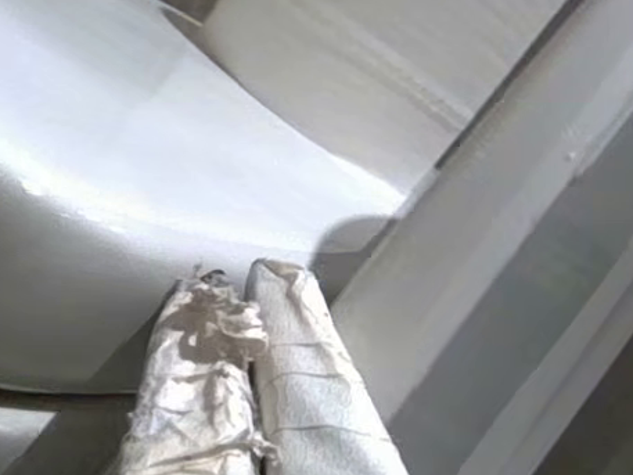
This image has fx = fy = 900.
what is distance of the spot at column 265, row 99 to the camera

29.3 cm

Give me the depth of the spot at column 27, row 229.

10.7 cm

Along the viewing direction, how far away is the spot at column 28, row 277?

10.8 cm

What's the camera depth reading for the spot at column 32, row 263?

10.8 cm

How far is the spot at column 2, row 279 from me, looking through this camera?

10.7 cm

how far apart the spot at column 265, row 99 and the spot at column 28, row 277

19.2 cm

